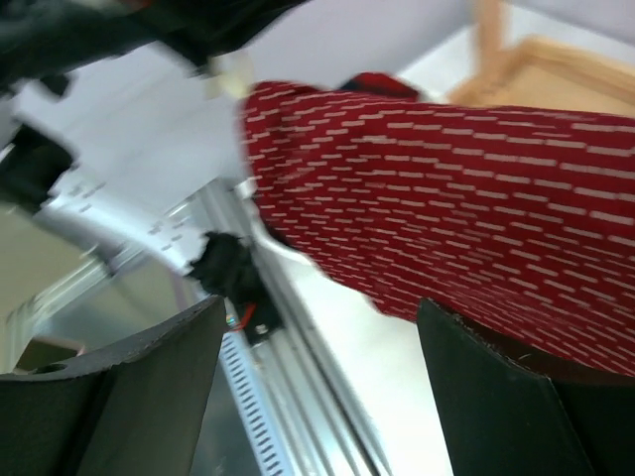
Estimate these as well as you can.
point x=134, y=326 observed depth: 70.3 cm.
farther item, point x=240, y=230 vs point x=151, y=372: Point x=240, y=230.
point x=203, y=162 range from camera: 83.2 cm.
point x=19, y=292 z distance from camera: 81.1 cm.
nearer of point x=196, y=414 and point x=246, y=76: Point x=196, y=414.
